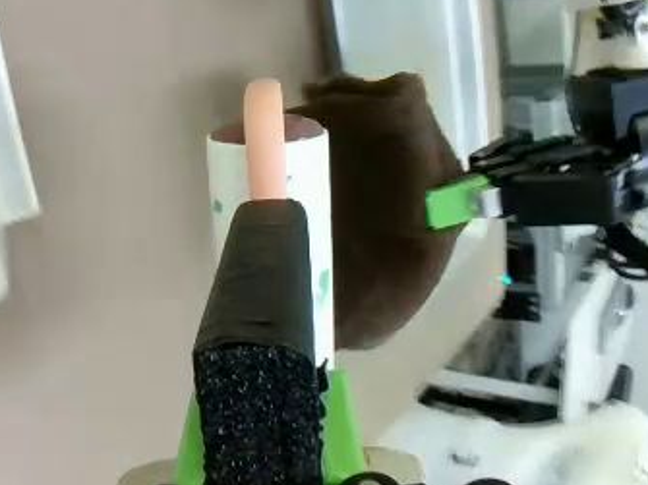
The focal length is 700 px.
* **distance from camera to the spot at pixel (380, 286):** 14.8 inches
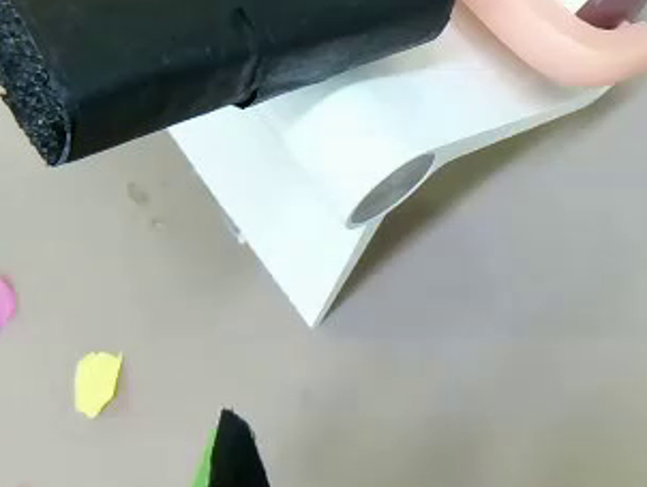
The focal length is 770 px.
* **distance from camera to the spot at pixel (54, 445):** 10.8 inches
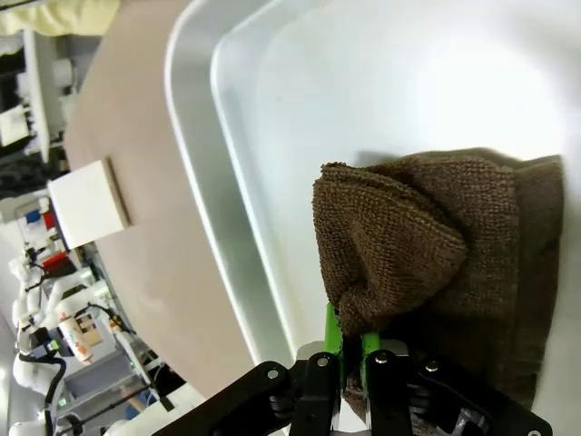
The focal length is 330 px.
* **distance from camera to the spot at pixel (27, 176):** 65.3 inches
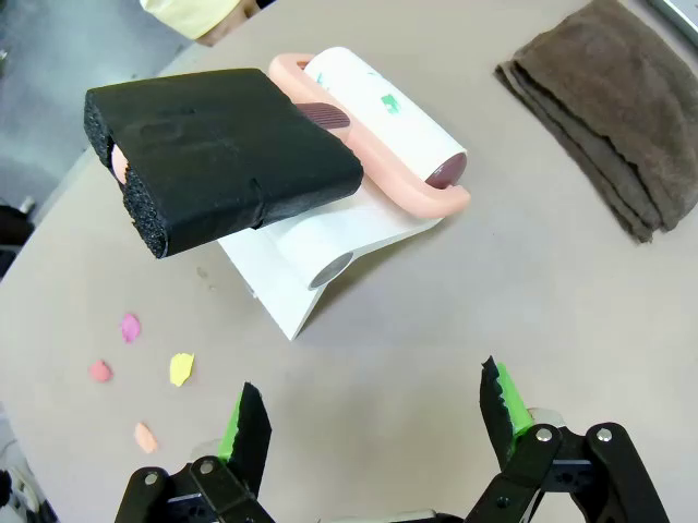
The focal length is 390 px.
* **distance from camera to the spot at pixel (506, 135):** 9.5 inches
